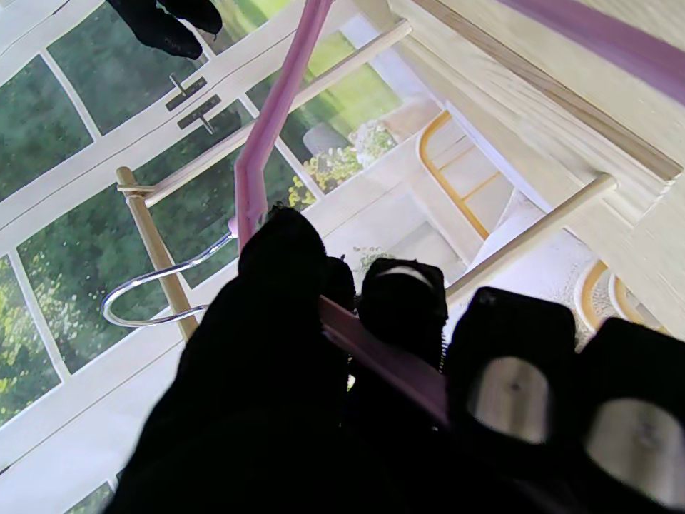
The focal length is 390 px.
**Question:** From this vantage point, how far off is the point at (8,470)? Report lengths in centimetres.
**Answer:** 47 cm.

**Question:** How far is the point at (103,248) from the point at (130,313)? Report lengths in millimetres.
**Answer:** 106 mm.

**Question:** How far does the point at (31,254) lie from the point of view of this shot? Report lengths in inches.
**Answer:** 22 in.

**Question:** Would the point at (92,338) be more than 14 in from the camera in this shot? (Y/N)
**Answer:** Y.

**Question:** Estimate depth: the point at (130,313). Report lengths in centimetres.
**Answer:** 51 cm.

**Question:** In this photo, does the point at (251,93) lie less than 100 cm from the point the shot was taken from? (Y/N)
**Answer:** Y.

